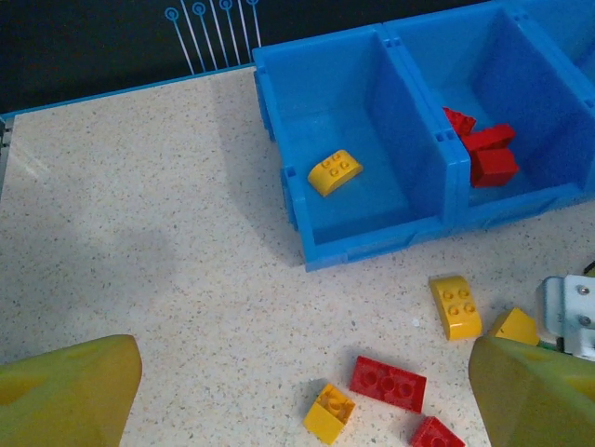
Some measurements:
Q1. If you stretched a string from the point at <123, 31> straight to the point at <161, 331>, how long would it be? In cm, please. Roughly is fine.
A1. 40 cm

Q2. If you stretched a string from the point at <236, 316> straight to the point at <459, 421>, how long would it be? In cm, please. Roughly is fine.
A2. 23 cm

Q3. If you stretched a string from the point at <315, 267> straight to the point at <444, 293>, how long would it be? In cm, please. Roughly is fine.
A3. 13 cm

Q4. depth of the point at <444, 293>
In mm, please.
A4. The depth is 361 mm.

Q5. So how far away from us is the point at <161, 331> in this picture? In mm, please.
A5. Depth: 377 mm.

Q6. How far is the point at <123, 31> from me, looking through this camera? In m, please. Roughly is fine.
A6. The camera is 0.49 m from the point at <123, 31>.

